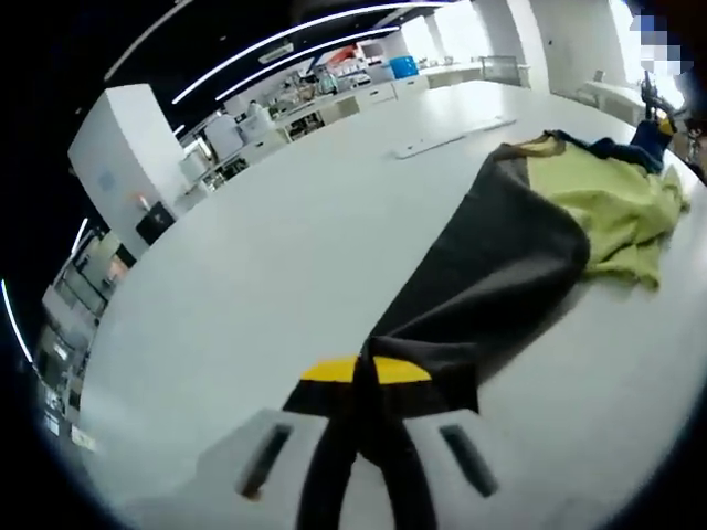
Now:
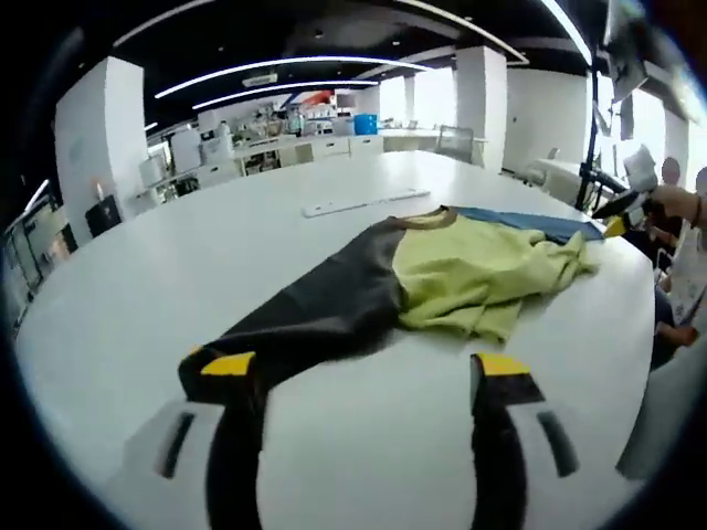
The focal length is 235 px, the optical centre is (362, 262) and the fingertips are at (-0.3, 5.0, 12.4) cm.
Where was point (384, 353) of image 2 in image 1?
[576, 311]
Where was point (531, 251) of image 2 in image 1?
[651, 184]
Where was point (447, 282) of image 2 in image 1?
[597, 218]
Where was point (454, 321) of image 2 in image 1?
[625, 265]
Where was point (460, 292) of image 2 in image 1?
[610, 230]
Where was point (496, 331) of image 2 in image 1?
[652, 274]
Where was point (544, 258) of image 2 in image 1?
[661, 192]
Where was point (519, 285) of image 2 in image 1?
[658, 221]
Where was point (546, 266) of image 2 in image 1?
[666, 201]
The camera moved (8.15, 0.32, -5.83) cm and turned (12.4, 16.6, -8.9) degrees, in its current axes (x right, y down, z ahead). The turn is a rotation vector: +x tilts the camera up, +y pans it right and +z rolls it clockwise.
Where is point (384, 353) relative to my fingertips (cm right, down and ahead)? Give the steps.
Same point in image 1: (576, 311)
Lens distortion: too large to triangulate
Estimated depth ≈ 18.9 cm
Right of the camera ≈ 1.9 cm
Down from the camera ≈ 7.8 cm
From the fingertips = (right, down, depth) − fingertips = (1.9, 7.8, 18.9) − (-0.3, 5.0, 12.4) = (2.2, 2.8, 6.5) cm
If I closed now, would that point be between the fingertips? no
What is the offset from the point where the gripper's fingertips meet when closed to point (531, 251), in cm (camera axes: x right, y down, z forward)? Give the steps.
Same point in image 1: (651, 184)
Lens distortion: too large to triangulate
Estimated depth ≈ 23.9 cm
Right of the camera ≈ 21.2 cm
Down from the camera ≈ -1.4 cm
From the fingertips = (right, down, depth) − fingertips = (21.2, -1.4, 23.9) − (-0.3, 5.0, 12.4) = (21.5, -6.4, 11.5) cm
If I closed now, would that point be between the fingertips? no
